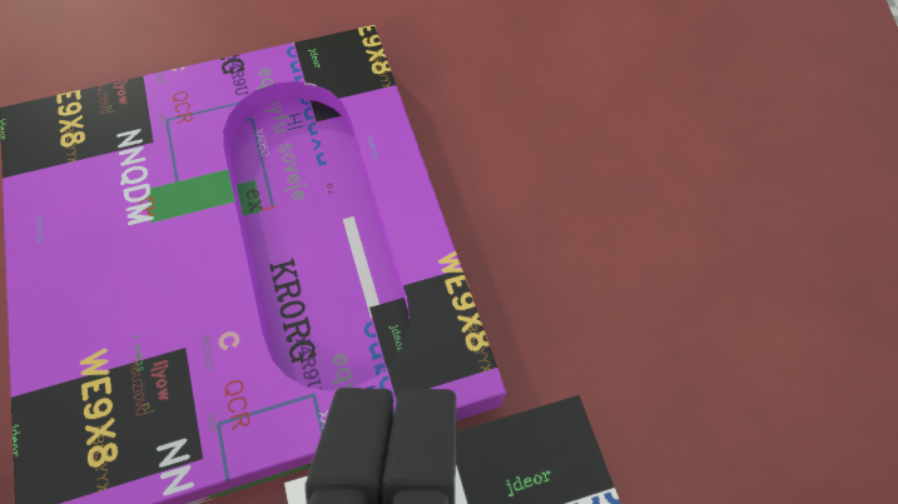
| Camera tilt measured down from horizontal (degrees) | 65 |
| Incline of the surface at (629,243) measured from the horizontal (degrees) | 0 |
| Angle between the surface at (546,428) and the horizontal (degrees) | 0 |
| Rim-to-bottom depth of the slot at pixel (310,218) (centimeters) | 1.1 |
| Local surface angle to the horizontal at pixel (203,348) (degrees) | 0 |
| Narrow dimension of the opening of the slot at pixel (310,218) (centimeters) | 5.0 |
